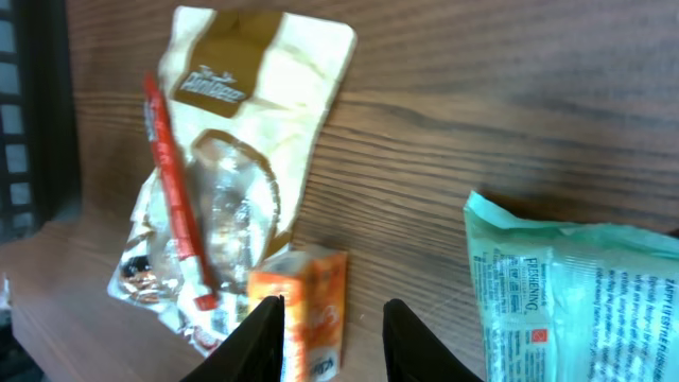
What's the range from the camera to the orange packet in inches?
around 6 inches

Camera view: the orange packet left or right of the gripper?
left

